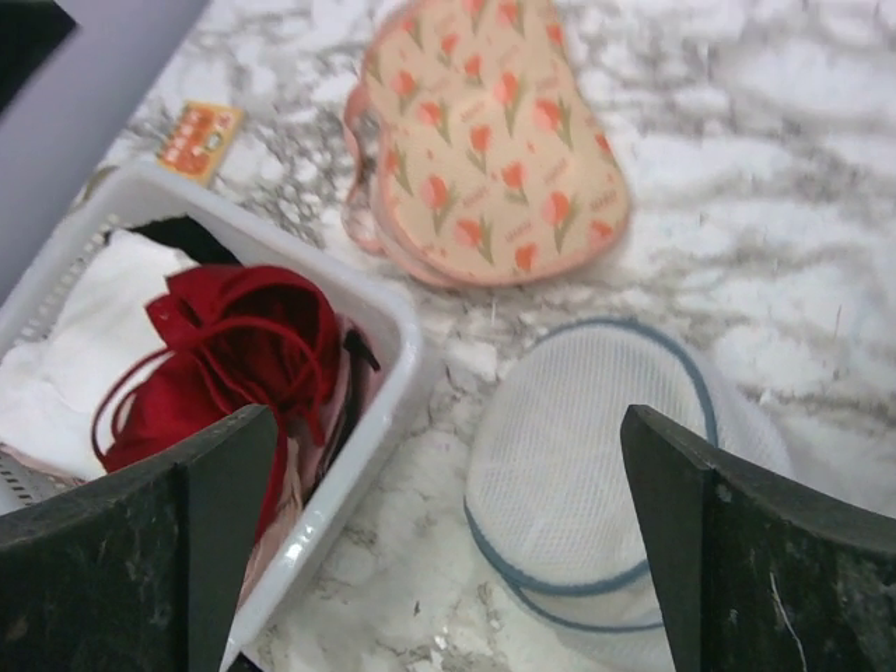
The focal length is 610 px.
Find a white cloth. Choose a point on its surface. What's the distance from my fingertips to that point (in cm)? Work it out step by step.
Where the fingertips would meet: at (444, 415), depth ~ 14.9 cm
White cloth: at (32, 409), depth ~ 43.6 cm
Forward = object depth - fingertip depth = 43.6 - 14.9 = 28.7 cm
Right of the fingertips ~ -31.2 cm
Down from the fingertips ~ 3.2 cm
Straight-line distance = sqrt(forward**2 + right**2 + down**2) = sqrt(28.7**2 + (-31.2)**2 + 3.2**2) = 42.5 cm
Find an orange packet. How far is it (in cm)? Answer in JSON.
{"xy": [193, 150], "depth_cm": 62.2}
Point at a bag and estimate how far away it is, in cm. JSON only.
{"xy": [499, 192], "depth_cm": 46.8}
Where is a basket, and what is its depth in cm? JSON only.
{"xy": [143, 195], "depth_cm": 48.7}
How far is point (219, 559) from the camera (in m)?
0.116
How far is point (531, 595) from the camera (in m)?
0.328
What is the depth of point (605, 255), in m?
0.438
